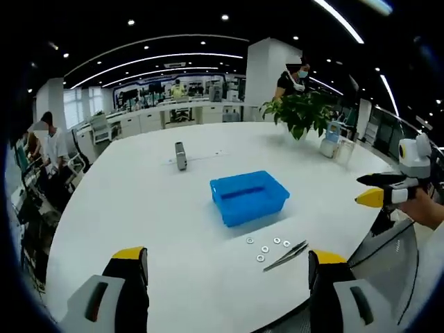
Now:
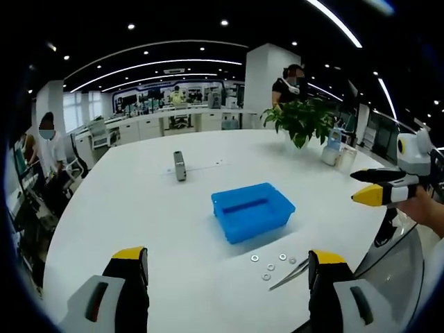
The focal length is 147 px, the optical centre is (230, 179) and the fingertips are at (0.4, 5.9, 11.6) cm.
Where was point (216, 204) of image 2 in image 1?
[214, 190]
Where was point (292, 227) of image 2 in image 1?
[287, 213]
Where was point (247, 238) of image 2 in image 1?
[243, 222]
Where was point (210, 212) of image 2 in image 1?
[209, 199]
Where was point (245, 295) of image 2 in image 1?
[240, 276]
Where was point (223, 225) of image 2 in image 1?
[220, 210]
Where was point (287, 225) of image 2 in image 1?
[282, 211]
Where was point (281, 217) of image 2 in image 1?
[276, 203]
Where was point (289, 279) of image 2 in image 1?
[283, 261]
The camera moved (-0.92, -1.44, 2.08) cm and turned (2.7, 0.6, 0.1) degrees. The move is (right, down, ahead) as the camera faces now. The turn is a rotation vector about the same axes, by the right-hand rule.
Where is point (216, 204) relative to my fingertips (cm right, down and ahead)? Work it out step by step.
In image 1: (214, 190)
Lens distortion: small
Without the rotation = (214, 190) rotated by (-2.7, -0.6, -0.1) degrees = (212, 197)
Disparity in y = 197 - 204 = -7 px, too small to triangulate
Estimated depth ~ 31.1 cm
Right of the camera = (x - centre x) * depth / focal length = (216 - 230) * 31.1 / 147 = -3.0 cm
Down from the camera = (y - centre y) * depth / focal length = (204 - 179) * 31.1 / 147 = 5.3 cm
Offset = (right, down, depth) - fingertips = (-3.0, 5.3, 31.1) - (0.4, 5.9, 11.6) = (-3.4, -0.6, 19.5) cm
Would the fingertips close on that exact spot? no
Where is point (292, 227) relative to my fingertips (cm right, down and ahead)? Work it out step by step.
In image 1: (287, 213)
Lens distortion: small
Without the rotation = (287, 213) rotated by (-2.7, -0.6, -0.1) degrees = (286, 220)
Disparity in y = 220 - 227 = -7 px, too small to triangulate
Estimated depth ~ 32.2 cm
Right of the camera ~ 15.1 cm
Down from the camera ~ 11.8 cm
Offset = (right, down, depth) - fingertips = (15.1, 11.8, 32.2) - (0.4, 5.9, 11.6) = (14.7, 5.9, 20.6) cm
Would the fingertips close on that exact spot? no
